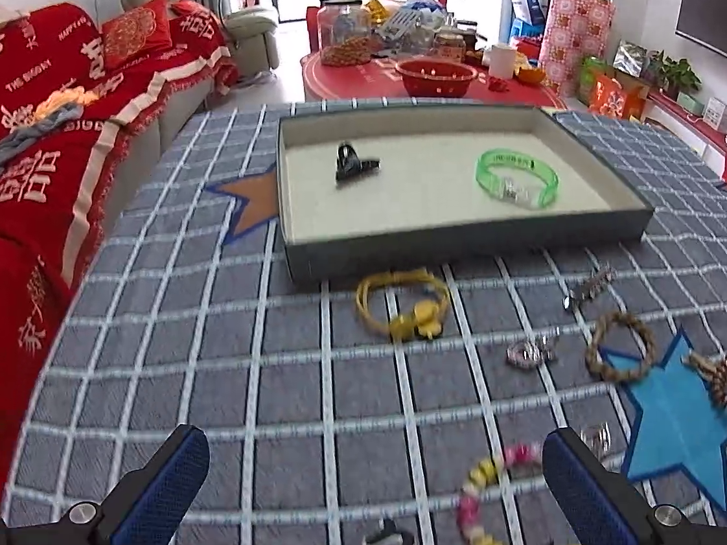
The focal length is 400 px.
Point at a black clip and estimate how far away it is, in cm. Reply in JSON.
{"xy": [355, 164], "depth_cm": 31.5}
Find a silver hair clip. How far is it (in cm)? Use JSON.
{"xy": [590, 287], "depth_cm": 24.2}
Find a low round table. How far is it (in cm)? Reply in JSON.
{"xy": [353, 83], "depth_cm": 88.1}
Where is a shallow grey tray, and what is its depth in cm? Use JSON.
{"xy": [299, 260], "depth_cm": 23.1}
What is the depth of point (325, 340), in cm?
22.0
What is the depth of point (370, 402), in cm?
19.5
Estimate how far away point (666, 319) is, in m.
0.228
